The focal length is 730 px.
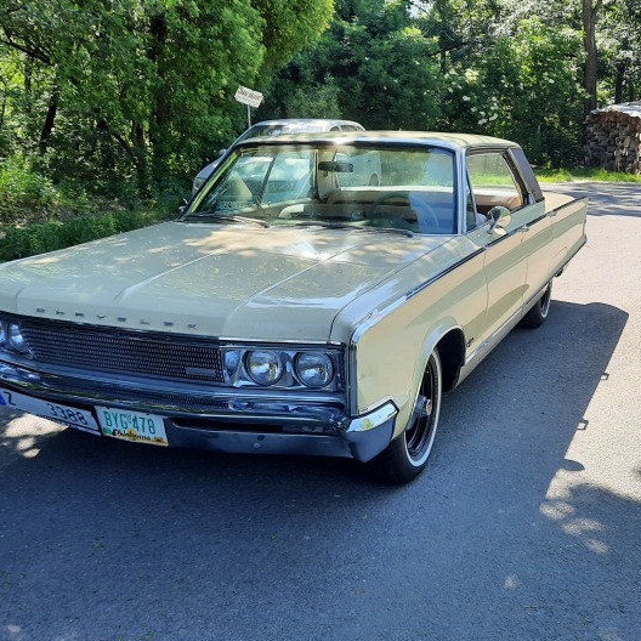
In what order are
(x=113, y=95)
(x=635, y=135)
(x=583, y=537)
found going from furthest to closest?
(x=635, y=135)
(x=113, y=95)
(x=583, y=537)

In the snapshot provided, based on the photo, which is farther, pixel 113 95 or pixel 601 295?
pixel 113 95

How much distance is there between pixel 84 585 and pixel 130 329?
1.03 m

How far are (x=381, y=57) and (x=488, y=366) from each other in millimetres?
19112

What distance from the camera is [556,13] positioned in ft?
87.7

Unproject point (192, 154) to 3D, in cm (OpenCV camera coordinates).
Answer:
(-248, -321, 1413)

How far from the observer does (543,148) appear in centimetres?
2525

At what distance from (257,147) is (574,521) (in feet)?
10.3

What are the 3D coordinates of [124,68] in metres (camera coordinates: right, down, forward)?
(-3.12, -4.01, 11.65)

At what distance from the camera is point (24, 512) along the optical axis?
3.41 metres

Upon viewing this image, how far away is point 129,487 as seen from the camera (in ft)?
11.8

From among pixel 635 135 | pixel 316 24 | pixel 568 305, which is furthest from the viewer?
pixel 635 135

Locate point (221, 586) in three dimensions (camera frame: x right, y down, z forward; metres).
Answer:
(-0.39, 1.04, 2.86)

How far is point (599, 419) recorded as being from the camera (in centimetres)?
440

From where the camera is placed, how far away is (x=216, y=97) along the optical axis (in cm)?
1407

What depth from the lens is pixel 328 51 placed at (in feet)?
72.1

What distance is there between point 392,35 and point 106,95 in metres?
13.4

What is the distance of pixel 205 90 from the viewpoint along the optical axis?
13.1m

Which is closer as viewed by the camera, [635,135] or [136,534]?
[136,534]

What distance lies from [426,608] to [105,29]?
1081 cm

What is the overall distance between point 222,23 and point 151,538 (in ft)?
36.5

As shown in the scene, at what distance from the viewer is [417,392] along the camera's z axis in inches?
132

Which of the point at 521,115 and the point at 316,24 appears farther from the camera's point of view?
the point at 521,115
